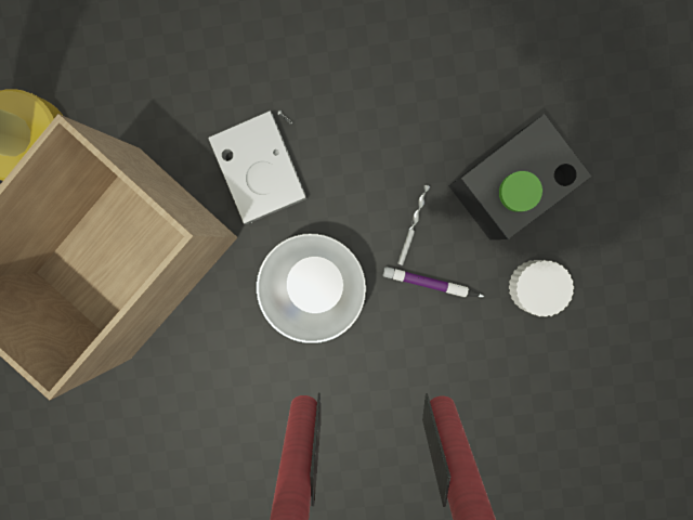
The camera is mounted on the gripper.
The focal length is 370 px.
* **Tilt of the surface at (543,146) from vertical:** 90 degrees
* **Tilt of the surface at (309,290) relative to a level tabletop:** 0 degrees
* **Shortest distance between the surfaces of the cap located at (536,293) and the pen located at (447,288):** 2.7 centimeters
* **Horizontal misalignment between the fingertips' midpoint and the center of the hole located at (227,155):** 19.7 centimeters
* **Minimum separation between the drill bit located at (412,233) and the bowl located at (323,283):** 4.2 centimeters
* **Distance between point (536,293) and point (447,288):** 8.2 centimeters
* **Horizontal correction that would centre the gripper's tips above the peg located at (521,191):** 16.6 centimeters
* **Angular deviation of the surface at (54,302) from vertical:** 0 degrees
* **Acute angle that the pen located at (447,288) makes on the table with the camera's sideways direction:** 14 degrees
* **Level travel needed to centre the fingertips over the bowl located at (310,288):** 5.3 centimeters
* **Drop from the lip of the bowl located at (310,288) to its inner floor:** 3.0 centimeters
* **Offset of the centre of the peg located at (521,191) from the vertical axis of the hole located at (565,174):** 4.1 centimeters
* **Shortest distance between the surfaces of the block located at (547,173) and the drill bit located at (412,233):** 1.9 centimeters
